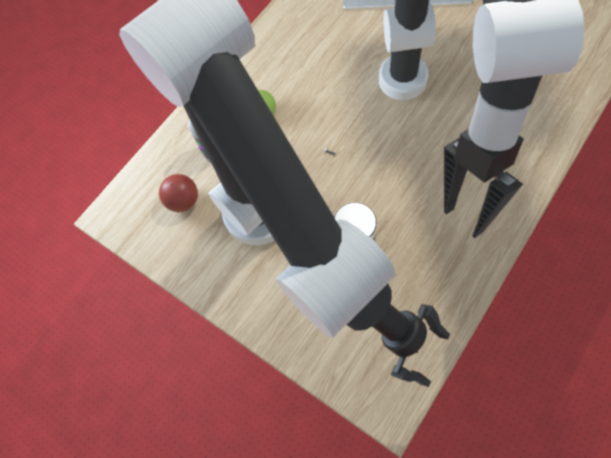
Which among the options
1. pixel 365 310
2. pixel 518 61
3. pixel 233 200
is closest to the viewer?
pixel 518 61

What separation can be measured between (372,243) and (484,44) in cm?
25.4

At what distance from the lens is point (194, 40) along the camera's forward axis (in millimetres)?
586

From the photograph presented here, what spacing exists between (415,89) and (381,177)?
0.21 meters

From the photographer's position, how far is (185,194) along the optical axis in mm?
1066

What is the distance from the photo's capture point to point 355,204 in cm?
105.5

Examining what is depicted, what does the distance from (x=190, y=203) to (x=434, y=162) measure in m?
0.51

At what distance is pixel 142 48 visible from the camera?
580 millimetres

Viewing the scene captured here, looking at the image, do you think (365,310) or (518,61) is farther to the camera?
(365,310)

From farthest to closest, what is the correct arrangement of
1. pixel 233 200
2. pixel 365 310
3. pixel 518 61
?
pixel 233 200, pixel 365 310, pixel 518 61

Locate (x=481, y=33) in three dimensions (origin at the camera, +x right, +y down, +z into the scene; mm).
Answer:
(187, -209, 574)

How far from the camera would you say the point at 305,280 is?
2.130 ft

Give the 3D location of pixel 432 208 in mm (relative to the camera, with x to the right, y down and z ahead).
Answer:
(253, -41, 1074)

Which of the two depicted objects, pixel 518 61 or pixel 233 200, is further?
pixel 233 200

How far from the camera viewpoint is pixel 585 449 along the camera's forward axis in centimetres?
144.4

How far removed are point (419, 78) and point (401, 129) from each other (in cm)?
11.7

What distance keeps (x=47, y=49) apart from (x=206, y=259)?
1.58 metres

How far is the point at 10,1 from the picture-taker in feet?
7.52

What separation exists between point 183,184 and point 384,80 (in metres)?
0.48

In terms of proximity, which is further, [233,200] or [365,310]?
[233,200]

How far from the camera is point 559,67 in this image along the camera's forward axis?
1.824 feet

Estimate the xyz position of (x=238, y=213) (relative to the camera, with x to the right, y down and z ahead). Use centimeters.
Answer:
(-11.9, -2.8, 96.0)

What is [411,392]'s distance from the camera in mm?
944
